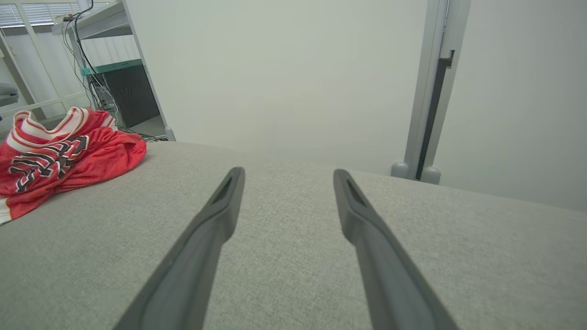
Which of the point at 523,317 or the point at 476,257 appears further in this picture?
the point at 476,257

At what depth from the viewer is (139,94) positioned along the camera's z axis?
72.56 inches

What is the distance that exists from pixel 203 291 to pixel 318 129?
604 mm

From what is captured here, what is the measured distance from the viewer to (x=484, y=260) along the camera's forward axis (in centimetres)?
17.9

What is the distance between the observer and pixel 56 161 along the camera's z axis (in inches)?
13.04

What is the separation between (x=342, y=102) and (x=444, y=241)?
1.424ft

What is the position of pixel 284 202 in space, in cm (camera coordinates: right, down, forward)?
(-1.0, 4.9, 27.1)

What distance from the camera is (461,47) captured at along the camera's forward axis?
0.413m

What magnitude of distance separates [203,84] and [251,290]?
78.0 centimetres

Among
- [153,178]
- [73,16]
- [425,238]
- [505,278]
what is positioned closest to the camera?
[505,278]

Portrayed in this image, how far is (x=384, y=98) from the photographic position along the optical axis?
1.709ft

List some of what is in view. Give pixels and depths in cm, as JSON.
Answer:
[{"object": "pale partition", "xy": [275, 68], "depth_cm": 62.6}]

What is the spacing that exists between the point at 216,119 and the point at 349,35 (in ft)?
1.813

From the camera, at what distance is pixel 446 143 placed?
0.500 m

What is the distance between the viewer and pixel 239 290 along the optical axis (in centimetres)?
17.4

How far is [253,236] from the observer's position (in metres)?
0.223

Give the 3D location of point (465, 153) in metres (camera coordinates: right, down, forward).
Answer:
(0.387, -0.018, 0.489)

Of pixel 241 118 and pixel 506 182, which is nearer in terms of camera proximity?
pixel 506 182
